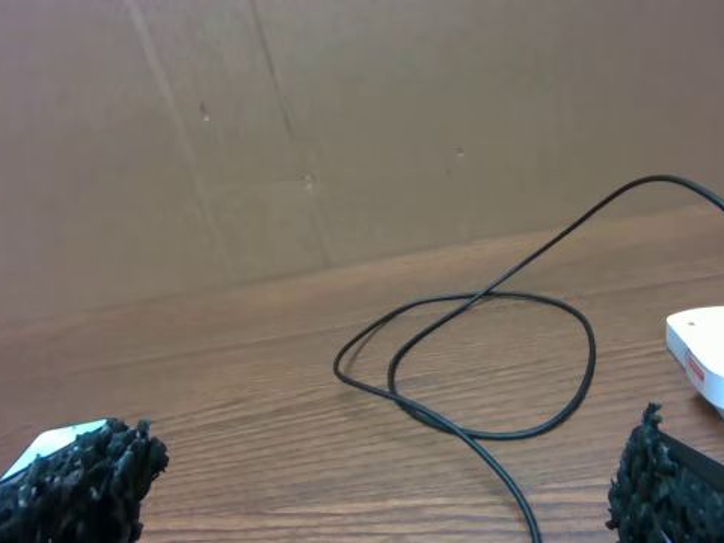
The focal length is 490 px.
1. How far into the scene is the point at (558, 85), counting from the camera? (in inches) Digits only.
21.0
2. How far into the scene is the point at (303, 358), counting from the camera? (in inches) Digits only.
19.0
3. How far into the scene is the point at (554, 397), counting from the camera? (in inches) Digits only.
13.6
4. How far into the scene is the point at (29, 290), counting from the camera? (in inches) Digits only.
29.8
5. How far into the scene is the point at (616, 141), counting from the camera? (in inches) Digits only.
21.6
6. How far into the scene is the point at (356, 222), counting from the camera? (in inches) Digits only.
25.0
